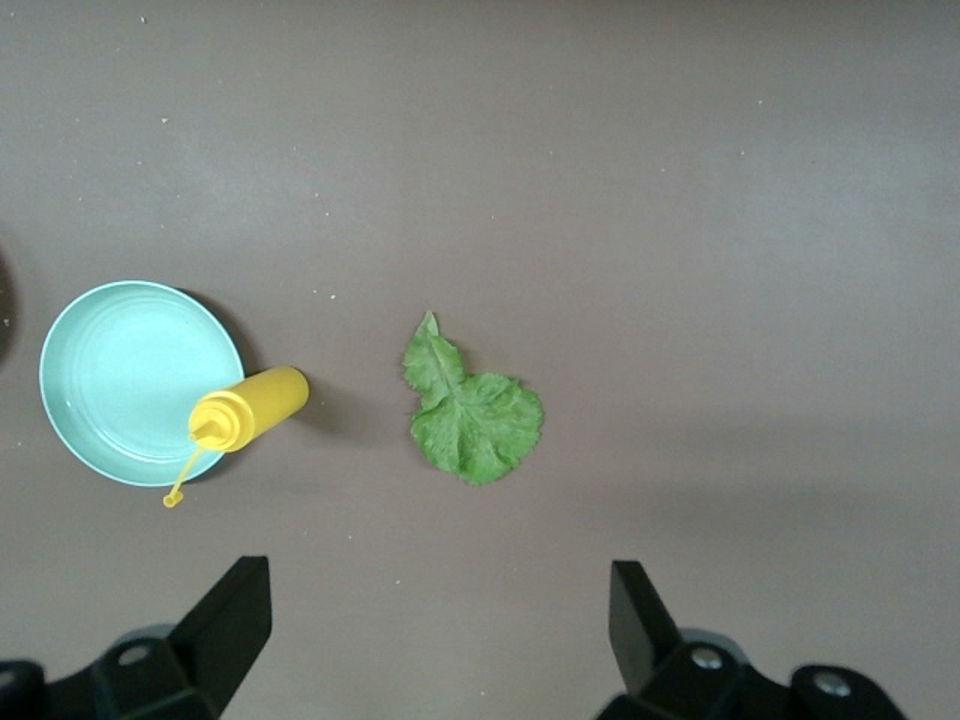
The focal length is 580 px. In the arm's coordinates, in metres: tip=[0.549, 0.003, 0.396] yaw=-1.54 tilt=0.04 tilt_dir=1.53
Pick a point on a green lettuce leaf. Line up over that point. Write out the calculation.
Green lettuce leaf: at (477, 423)
Where the gripper would land: (484, 379)
Offset right in the image ≈ -0.007 m
Offset up in the image ≈ -0.043 m
Image right, in the arm's axes = (cos(yaw), sin(yaw)) = (cos(-1.54), sin(-1.54)) = (0.031, -1.000)
Image up, in the arm's axes = (-sin(yaw), cos(yaw)) = (1.000, 0.031)
Move = offset right × image right + offset up × image up = -0.007 × (0.031, -1.000) + (-0.043) × (1.000, 0.031) = (-0.043, 0.006) m
Goal = tip + move = (0.549, 0.003) + (-0.043, 0.006) = (0.506, 0.009) m
Distance to move = √((-0.043)² + 0.006²) = 0.043 m
Lined up to begin with (within 0.02 m)? 0.043 ≥ 0.02, so no
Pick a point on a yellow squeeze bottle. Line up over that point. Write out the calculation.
Yellow squeeze bottle: at (231, 416)
Where the gripper would land: (484, 379)
Offset right in the image ≈ -0.179 m
Offset up in the image ≈ -0.005 m
Image right, in the arm's axes = (cos(yaw), sin(yaw)) = (cos(-1.54), sin(-1.54)) = (0.031, -1.000)
Image up, in the arm's axes = (-sin(yaw), cos(yaw)) = (1.000, 0.031)
Move = offset right × image right + offset up × image up = -0.179 × (0.031, -1.000) + (-0.005) × (1.000, 0.031) = (-0.011, 0.179) m
Goal = tip + move = (0.549, 0.003) + (-0.011, 0.179) = (0.538, 0.182) m
Distance to move = √((-0.011)² + 0.179²) = 0.179 m
Lined up to begin with (within 0.02 m)? 0.179 ≥ 0.02, so no
